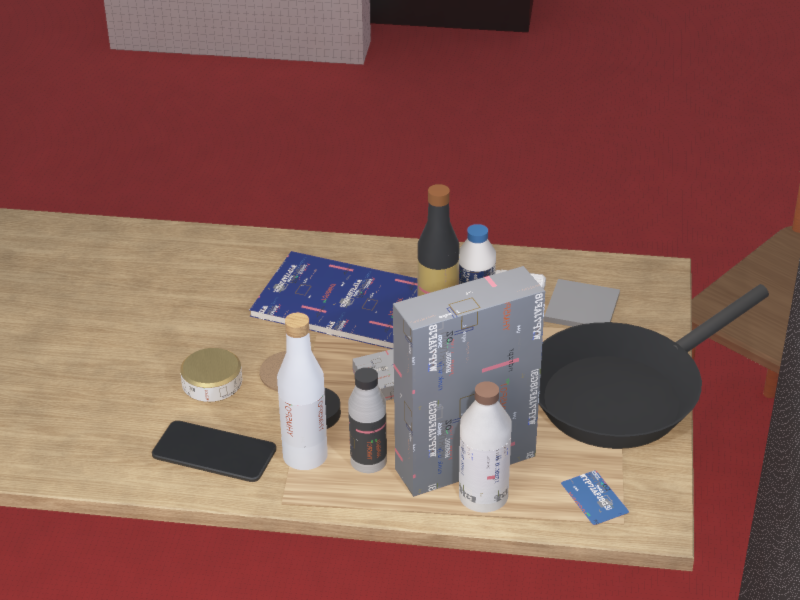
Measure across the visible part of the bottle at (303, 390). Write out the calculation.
Actual size ~ 5.9 cm
Edges: (278, 392), (324, 390)
Size in the image = sqrt((324 - 278)**2 + (392 - 390)**2) = 46 px
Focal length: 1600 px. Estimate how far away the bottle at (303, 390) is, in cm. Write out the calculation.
Depth = focal length * actual size / size in the image = 1600 * 5.9 / 46 = 205.2 cm
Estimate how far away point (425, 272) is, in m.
2.287
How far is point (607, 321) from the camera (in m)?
2.348
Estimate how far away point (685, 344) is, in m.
2.251
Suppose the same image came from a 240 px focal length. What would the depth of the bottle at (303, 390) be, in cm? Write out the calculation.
Depth = focal length * actual size / size in the image = 240 * 5.9 / 46 = 30.8 cm
